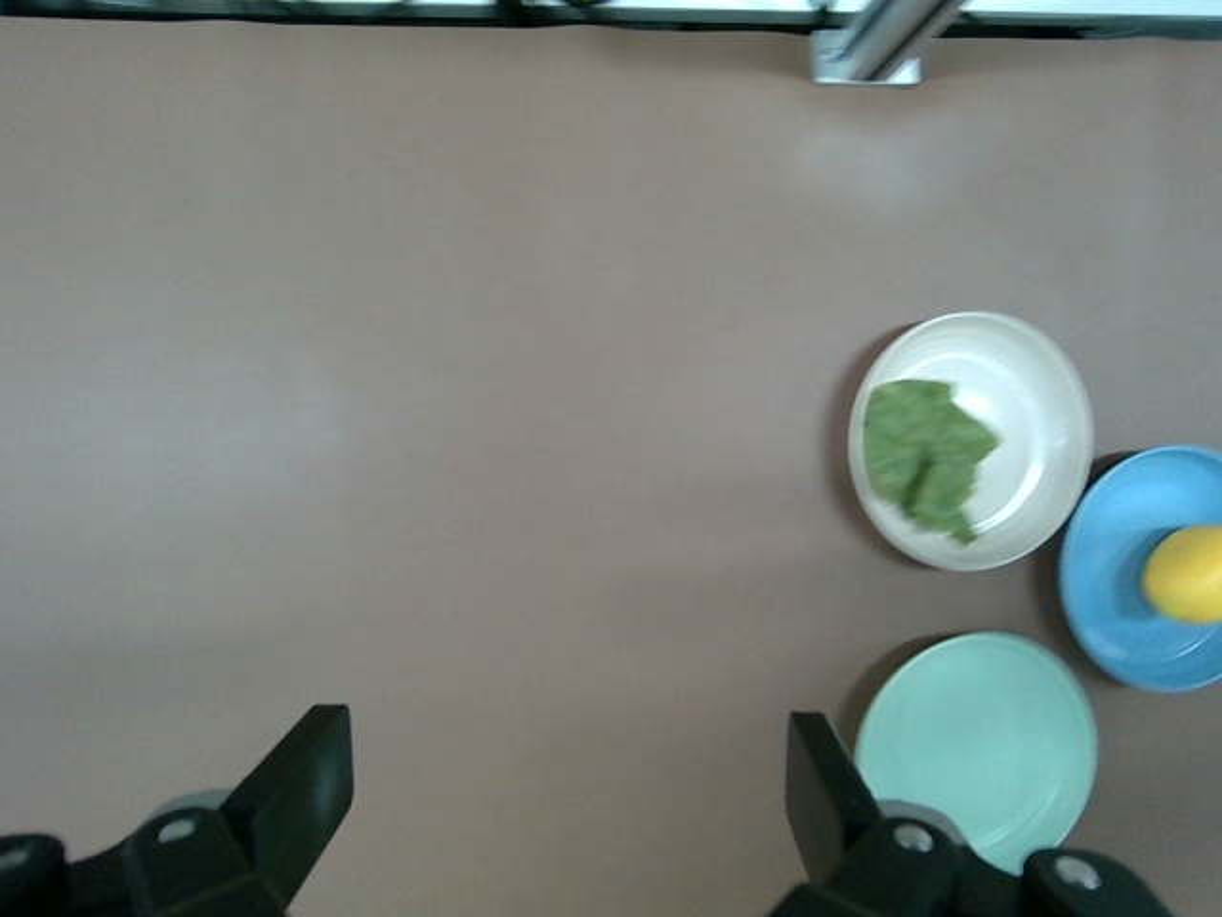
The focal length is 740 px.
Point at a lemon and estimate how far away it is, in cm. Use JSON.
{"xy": [1180, 577], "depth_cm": 56.0}
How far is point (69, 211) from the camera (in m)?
0.502
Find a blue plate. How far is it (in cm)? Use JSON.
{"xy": [1159, 491], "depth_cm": 60.8}
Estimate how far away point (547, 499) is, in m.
0.548
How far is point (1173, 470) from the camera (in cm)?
60.2
